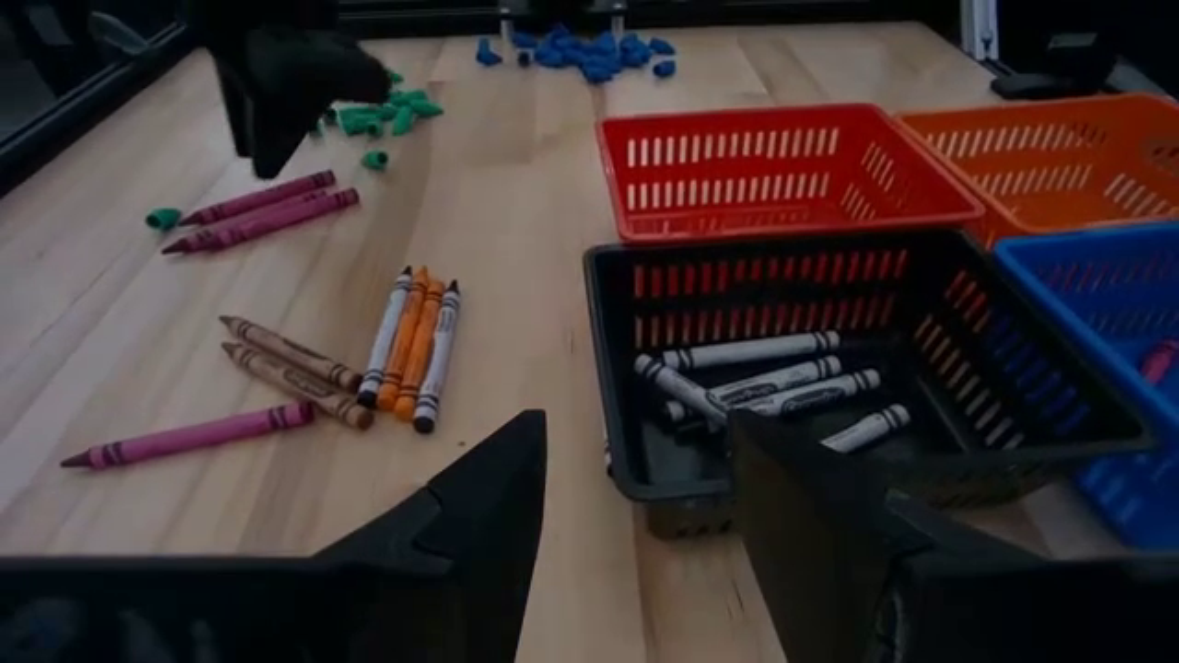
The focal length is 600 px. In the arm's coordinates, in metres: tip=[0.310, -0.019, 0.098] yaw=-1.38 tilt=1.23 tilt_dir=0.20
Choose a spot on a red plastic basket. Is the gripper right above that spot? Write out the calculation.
Red plastic basket: at (759, 172)
Spot straight below the gripper: below the image
Offset right in the image: about 0.081 m
Offset up in the image: about 0.246 m
Image right, in the arm's axes = (cos(yaw), sin(yaw)) = (cos(-1.38), sin(-1.38)) = (0.190, -0.982)
Image up, in the arm's axes = (-sin(yaw), cos(yaw)) = (0.982, 0.190)
Move = offset right * image right + offset up * image up = 0.081 * (0.190, -0.982) + 0.246 * (0.982, 0.190) = (0.257, -0.033) m
Goal = tip + move = (0.310, -0.019) + (0.257, -0.033) = (0.567, -0.052) m
Distance to move = sqrt(0.257^2 + (-0.033)^2) = 0.259 m
Lined up (within 0.02 m)? 0.259 >= 0.02, so no
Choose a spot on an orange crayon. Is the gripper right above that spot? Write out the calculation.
Orange crayon: at (424, 334)
Spot straight below the gripper: below the image
Offset right in the image: about -0.090 m
Offset up in the image: about 0.137 m
Image right, in the arm's axes = (cos(yaw), sin(yaw)) = (cos(-1.38), sin(-1.38)) = (0.190, -0.982)
Image up, in the arm's axes = (-sin(yaw), cos(yaw)) = (0.982, 0.190)
Move = offset right * image right + offset up * image up = -0.090 * (0.190, -0.982) + 0.137 * (0.982, 0.190) = (0.117, 0.114) m
Goal = tip + move = (0.310, -0.019) + (0.117, 0.114) = (0.427, 0.095) m
Distance to move = sqrt(0.117^2 + 0.114^2) = 0.163 m
Lined up (within 0.02 m)? 0.163 >= 0.02, so no
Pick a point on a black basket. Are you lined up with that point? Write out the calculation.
Black basket: at (1017, 411)
Spot straight below the gripper: below the image
Offset right in the image: about 0.137 m
Offset up in the image: about 0.073 m
Image right, in the arm's axes = (cos(yaw), sin(yaw)) = (cos(-1.38), sin(-1.38)) = (0.190, -0.982)
Image up, in the arm's axes = (-sin(yaw), cos(yaw)) = (0.982, 0.190)
Move = offset right * image right + offset up * image up = 0.137 * (0.190, -0.982) + 0.073 * (0.982, 0.190) = (0.098, -0.121) m
Goal = tip + move = (0.310, -0.019) + (0.098, -0.121) = (0.408, -0.140) m
Distance to move = sqrt(0.098^2 + (-0.121)^2) = 0.156 m
Lined up (within 0.02 m)? 0.156 >= 0.02, so no
